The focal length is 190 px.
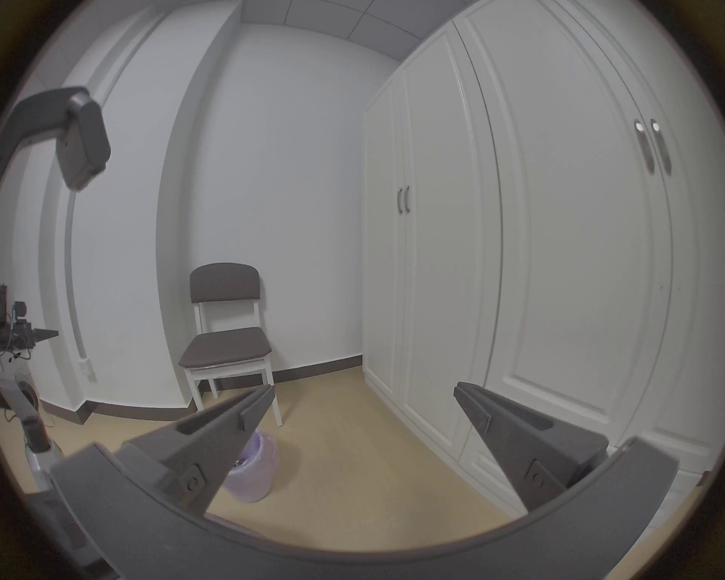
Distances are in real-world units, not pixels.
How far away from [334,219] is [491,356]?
1.130 m

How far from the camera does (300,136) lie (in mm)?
1027

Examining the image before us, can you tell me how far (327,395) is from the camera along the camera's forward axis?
43.06 inches

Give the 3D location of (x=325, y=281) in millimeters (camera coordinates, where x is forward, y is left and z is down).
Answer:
(1252, 237, -57)

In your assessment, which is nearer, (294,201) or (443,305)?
(443,305)

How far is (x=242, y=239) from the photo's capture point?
98.7cm

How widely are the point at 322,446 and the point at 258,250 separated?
106.5cm

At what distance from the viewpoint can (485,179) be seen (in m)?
0.426

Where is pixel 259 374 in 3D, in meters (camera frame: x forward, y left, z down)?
(1.104, 0.654, 0.531)

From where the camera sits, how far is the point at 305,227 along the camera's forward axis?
114.8 cm

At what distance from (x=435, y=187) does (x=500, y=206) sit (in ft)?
0.818

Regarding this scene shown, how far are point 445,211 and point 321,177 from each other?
2.990ft

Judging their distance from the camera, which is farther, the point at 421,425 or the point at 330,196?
the point at 330,196

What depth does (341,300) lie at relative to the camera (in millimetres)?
1323

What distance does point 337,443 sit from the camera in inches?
29.06

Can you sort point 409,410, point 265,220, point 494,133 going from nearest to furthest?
point 494,133 < point 409,410 < point 265,220

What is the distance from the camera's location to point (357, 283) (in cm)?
134.7

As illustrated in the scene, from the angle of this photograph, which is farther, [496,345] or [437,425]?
[437,425]

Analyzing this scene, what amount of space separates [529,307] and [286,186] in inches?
50.25

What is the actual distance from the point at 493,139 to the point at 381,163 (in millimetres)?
590

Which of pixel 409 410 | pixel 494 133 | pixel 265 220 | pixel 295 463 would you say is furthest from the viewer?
pixel 265 220

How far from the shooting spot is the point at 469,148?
446 millimetres

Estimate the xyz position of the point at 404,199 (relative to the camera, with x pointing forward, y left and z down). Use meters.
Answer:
(0.727, -0.171, -0.361)
